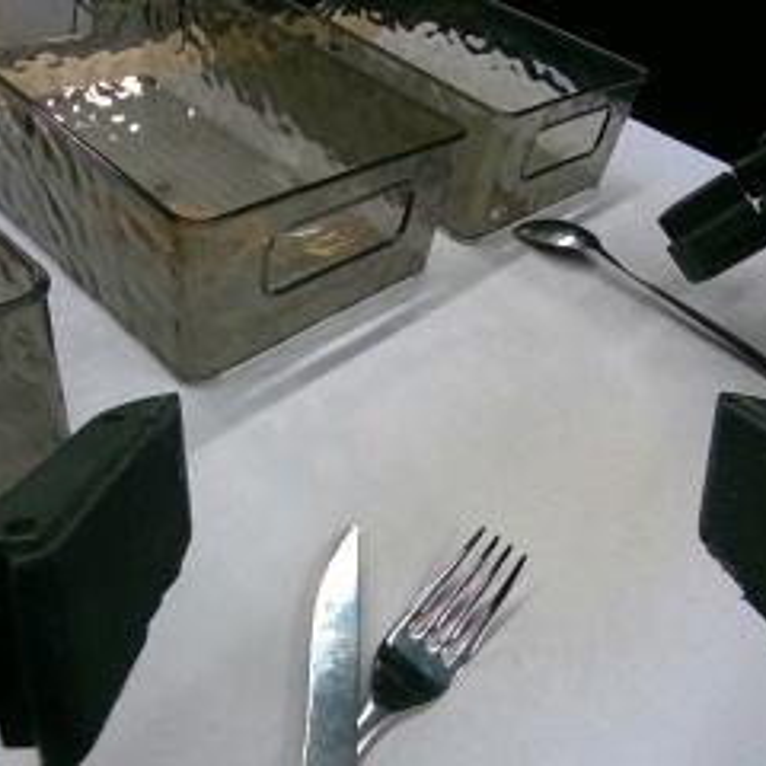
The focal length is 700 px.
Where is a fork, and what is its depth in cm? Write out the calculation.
Position in the image: (429, 649)
Edge pixels: (400, 623), (460, 670)
Size in the image = sqrt((460 - 400)**2 + (670 - 623)**2) = 76 px
Real size ~ 2.3 cm
Depth = focal length * real size / size in the image = 700 * 2.3 / 76 = 21.2 cm
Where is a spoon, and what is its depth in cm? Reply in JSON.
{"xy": [553, 234], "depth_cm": 40.1}
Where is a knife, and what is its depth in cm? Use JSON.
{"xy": [333, 649], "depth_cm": 20.8}
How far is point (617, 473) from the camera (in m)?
0.284
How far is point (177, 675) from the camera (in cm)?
19.6
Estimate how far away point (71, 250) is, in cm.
29.2
